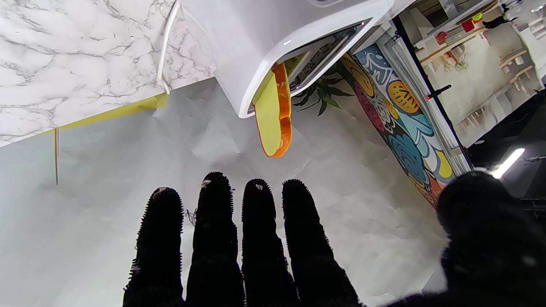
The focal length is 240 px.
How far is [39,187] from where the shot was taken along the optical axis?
554 mm

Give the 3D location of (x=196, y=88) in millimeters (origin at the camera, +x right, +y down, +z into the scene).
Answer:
(-296, -251, 912)

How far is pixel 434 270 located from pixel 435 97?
0.814 m

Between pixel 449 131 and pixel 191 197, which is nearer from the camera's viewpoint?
pixel 191 197

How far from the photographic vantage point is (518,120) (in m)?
3.888

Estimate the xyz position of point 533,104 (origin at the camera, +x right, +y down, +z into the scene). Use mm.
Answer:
(4116, -772, 3800)

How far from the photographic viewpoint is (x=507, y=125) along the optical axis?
13.100 feet

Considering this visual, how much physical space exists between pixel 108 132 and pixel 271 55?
2.235ft

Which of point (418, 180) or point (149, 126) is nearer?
point (149, 126)

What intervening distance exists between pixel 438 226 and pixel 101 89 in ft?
4.034

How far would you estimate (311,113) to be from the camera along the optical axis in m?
1.012

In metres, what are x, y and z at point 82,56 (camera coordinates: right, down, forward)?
(-0.254, -0.129, 0.311)

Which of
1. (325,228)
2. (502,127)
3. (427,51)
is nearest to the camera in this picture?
(325,228)

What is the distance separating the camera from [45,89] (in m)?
0.328

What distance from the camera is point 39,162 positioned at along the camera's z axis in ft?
1.841

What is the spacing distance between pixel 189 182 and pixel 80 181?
0.989 ft

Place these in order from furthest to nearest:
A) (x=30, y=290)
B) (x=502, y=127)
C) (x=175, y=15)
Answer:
(x=502, y=127) → (x=30, y=290) → (x=175, y=15)

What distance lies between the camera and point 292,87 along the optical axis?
0.356m

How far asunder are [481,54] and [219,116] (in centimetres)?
338.5

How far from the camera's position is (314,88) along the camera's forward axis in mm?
1072

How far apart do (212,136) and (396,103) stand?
893 mm

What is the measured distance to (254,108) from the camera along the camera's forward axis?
1.127 feet

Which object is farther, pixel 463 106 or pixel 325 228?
pixel 463 106
